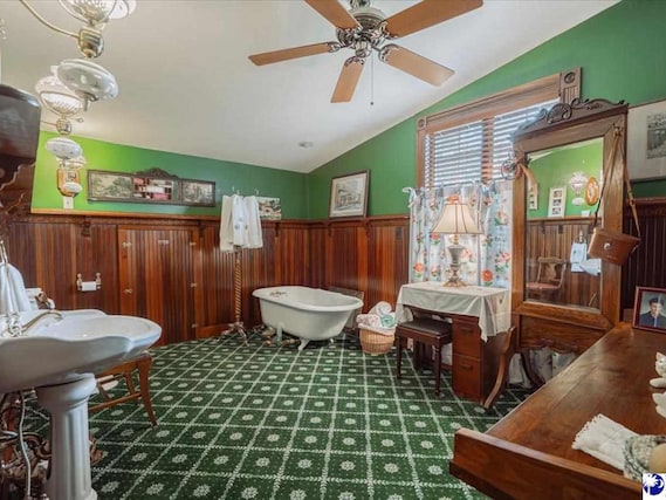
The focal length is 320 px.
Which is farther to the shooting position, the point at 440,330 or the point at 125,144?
the point at 125,144

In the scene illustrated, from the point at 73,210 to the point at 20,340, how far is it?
3.10m

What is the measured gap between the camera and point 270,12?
212 cm

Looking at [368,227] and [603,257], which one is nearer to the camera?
[603,257]

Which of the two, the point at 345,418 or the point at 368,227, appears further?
the point at 368,227

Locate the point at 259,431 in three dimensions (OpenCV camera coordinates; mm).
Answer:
(-490, 1219, 2201)

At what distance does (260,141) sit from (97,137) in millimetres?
1728

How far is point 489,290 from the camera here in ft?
8.72

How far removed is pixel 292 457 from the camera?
76.2 inches

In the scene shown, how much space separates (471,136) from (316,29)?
174 cm

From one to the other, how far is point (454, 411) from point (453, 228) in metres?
1.47

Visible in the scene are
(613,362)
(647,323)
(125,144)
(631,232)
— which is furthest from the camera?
(125,144)

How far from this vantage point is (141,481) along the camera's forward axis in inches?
69.8

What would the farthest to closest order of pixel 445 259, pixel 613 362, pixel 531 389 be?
pixel 445 259 > pixel 531 389 > pixel 613 362

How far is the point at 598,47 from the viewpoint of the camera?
229 centimetres

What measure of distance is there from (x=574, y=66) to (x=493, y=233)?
55.5 inches

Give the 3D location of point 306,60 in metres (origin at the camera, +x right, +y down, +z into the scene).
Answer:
(-0.21, -1.52, 2.61)

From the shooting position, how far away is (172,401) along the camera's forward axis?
8.66 feet

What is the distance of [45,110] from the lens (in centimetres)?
306

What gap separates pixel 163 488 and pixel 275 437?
0.65 metres

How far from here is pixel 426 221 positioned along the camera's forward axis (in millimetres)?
3397

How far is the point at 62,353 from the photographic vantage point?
1120 mm

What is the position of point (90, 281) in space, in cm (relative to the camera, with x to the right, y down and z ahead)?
(-262, 34, 364)
